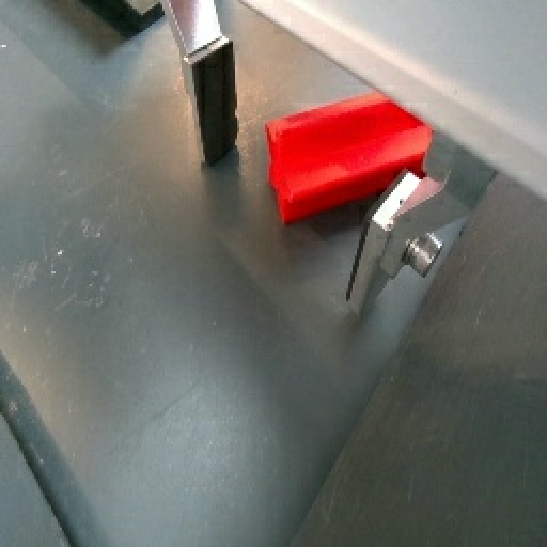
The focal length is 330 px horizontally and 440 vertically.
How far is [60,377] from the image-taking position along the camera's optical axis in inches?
5.01

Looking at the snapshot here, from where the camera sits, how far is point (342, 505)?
97mm

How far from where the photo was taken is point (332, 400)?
0.124 meters

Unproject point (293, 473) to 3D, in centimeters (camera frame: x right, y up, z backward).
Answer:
(0.9, -5.2, -11.4)

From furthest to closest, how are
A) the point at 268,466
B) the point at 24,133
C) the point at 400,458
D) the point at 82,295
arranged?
the point at 24,133, the point at 82,295, the point at 268,466, the point at 400,458

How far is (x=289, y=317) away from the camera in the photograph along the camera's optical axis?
0.137 metres

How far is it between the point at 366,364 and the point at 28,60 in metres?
0.231

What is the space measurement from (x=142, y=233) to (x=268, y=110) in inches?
3.34

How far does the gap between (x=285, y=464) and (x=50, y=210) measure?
0.138 m

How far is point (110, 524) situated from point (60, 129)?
15.1 cm

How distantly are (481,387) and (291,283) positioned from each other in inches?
2.90

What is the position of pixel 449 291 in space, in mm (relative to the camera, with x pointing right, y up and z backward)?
(69, -5, -125)

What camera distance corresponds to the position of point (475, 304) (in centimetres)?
11.3

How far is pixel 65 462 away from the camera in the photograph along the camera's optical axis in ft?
0.380

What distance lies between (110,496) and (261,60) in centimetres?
18.3

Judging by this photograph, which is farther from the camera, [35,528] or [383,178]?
[383,178]

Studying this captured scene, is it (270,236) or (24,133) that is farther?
(24,133)

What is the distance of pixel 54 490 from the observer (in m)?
0.113

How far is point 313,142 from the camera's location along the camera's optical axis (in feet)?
0.475

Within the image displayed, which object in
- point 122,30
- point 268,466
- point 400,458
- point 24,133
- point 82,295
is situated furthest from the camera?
point 122,30

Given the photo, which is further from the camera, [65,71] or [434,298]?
[65,71]

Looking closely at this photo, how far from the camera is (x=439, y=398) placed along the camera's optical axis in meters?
0.099

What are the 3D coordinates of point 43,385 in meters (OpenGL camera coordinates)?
(-0.085, -0.032, -0.126)
